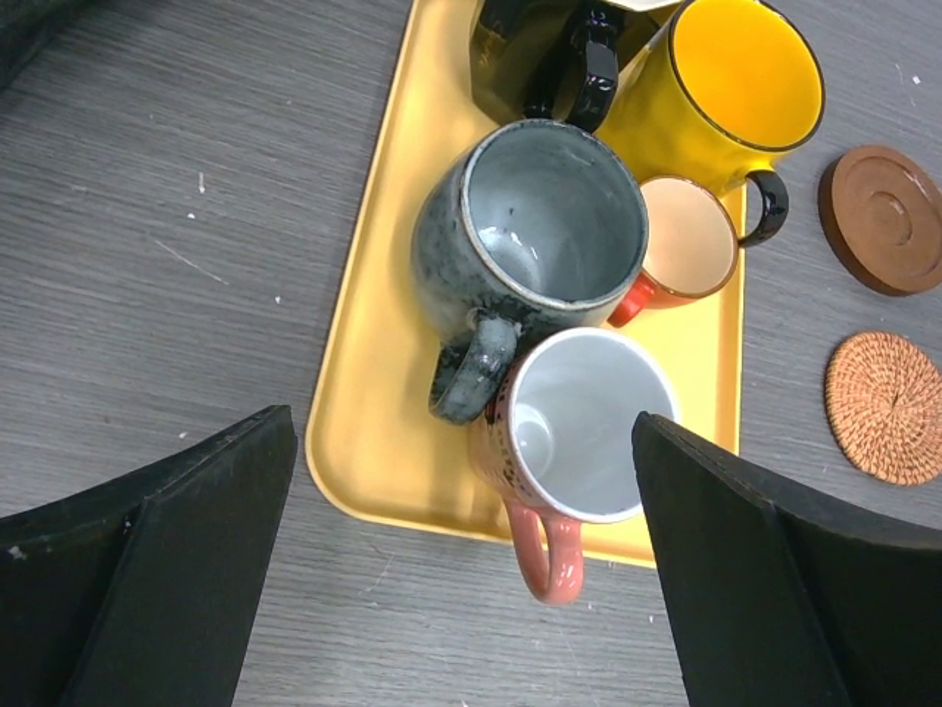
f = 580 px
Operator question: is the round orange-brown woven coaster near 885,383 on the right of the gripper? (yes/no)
Yes
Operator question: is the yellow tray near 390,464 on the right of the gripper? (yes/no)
No
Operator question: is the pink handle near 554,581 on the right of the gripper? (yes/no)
Yes
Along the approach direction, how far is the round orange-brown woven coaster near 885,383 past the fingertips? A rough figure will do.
Estimated 13cm.
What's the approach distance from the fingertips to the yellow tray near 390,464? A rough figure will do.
Estimated 5cm.
